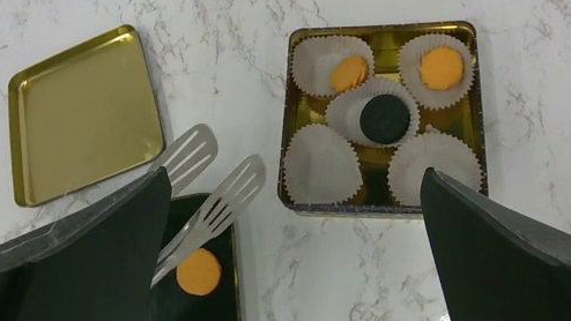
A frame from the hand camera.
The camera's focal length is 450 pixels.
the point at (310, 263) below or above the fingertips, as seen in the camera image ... below
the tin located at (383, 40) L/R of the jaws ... right
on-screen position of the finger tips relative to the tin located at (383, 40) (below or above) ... below
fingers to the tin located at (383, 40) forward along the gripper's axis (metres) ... 0.260
